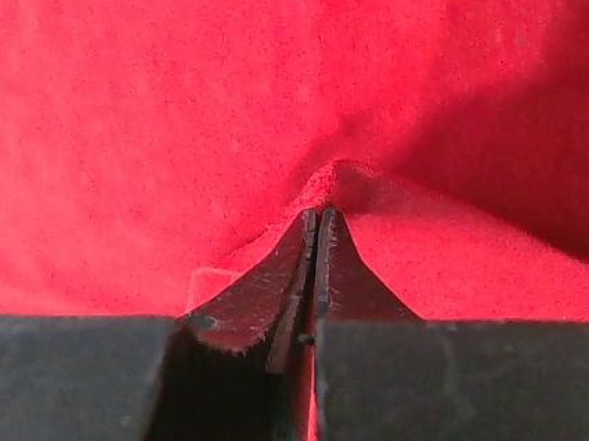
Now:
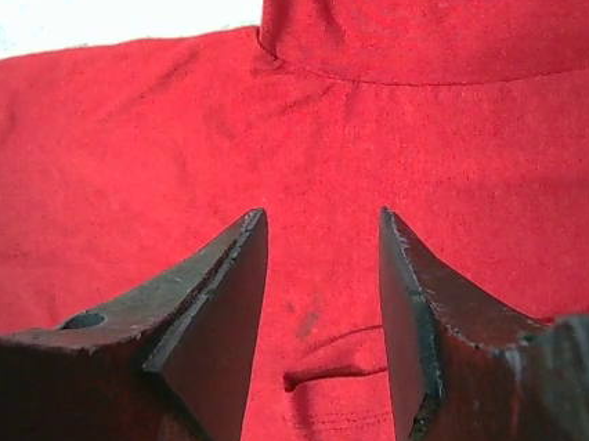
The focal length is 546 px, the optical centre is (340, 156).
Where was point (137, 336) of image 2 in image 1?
on the gripper
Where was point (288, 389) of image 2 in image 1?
hidden
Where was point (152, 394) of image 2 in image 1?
on the gripper
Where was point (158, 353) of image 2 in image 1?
on the gripper
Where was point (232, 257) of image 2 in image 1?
on the gripper
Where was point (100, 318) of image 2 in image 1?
on the gripper
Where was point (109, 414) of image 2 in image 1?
on the gripper
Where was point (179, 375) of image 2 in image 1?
on the gripper
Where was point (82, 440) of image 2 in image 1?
on the gripper
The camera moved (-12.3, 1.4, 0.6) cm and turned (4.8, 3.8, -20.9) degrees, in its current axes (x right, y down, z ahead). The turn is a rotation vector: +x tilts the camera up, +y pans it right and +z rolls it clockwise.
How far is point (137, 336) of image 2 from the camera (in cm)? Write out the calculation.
Match in image 1: it moves with the camera, so can't triangulate
Depth by eye ≈ 6.5 cm
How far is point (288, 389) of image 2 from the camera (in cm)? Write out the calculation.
Match in image 1: hidden, so can't triangulate
Depth by eye ≈ 27.4 cm
